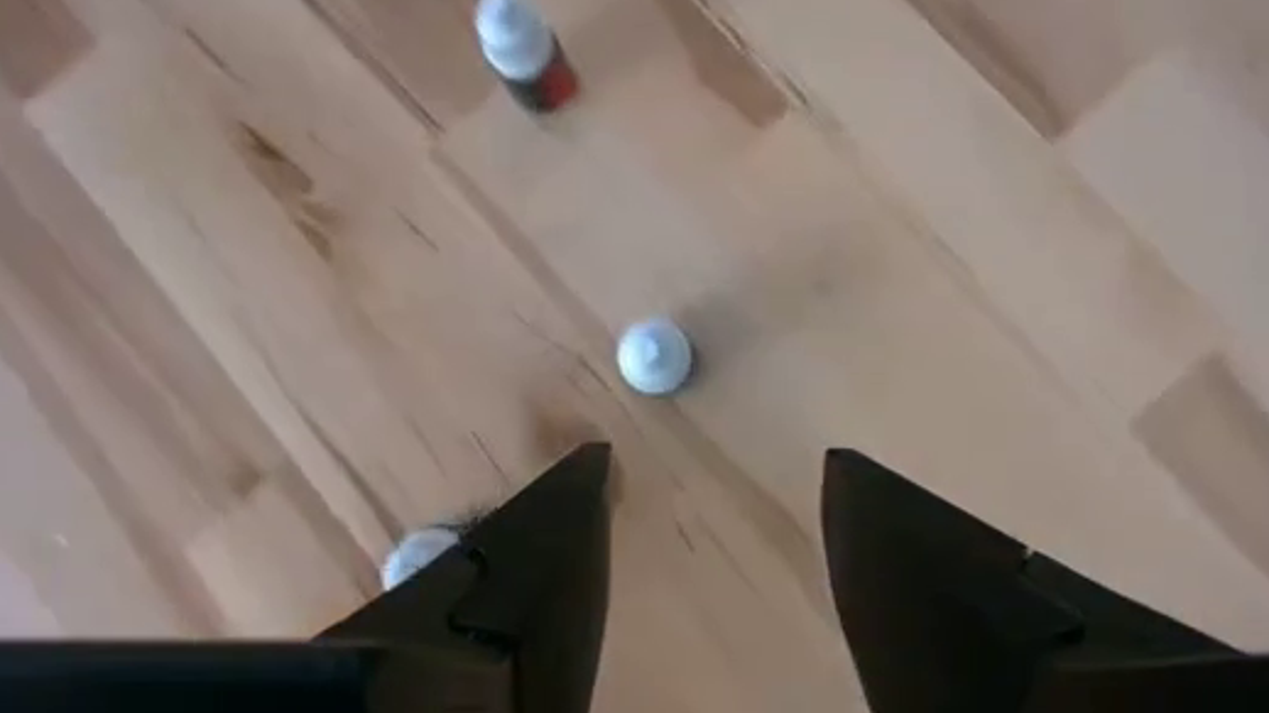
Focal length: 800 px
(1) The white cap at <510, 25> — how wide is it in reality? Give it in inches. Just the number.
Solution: 0.8
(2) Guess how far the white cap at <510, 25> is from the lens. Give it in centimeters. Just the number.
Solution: 19.4
